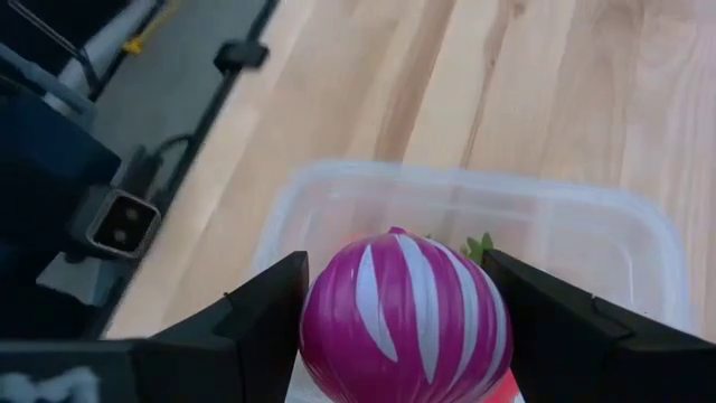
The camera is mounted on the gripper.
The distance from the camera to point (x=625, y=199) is 144 millimetres.
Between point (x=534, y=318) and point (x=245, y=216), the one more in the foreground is point (x=534, y=318).
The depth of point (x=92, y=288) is 306 millimetres.
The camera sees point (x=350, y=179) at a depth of 182 millimetres.
